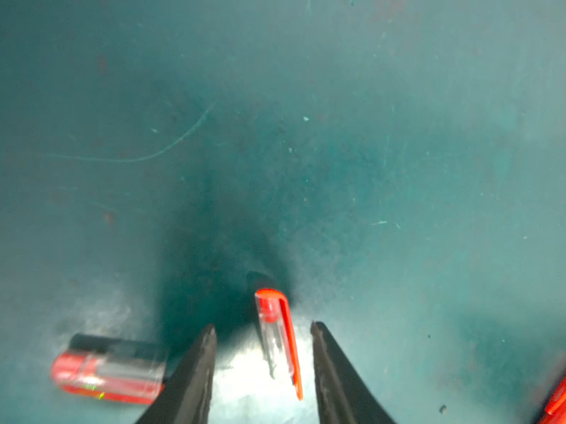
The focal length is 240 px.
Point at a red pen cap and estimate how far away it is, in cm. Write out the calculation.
Position in the image: (277, 330)
Endpoints: (262, 347), (295, 342)
Span in pixels = √((295 − 262)² + (347 − 342)²) = 33 px
Real span ≈ 1.4 cm
Distance from the camera = focal length × real span ÷ span in pixels = 240 × 1.4 ÷ 33 = 10.2 cm
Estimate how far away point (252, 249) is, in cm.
10.0
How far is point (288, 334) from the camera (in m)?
0.101
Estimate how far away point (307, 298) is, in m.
0.108
